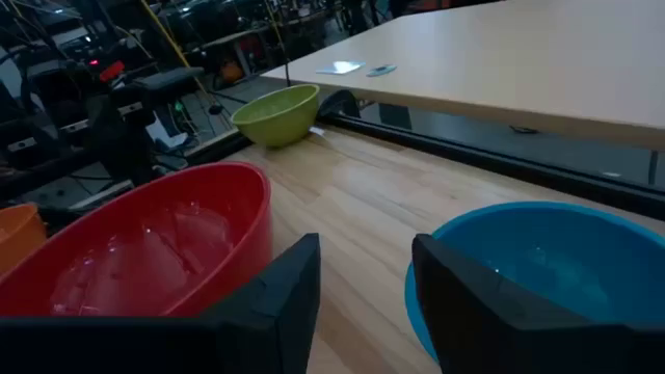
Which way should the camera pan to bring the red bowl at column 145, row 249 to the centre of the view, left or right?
left
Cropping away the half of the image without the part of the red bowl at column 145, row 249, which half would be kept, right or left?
left
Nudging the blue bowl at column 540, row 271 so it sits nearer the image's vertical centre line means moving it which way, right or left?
left
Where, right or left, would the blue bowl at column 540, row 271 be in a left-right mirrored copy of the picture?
left
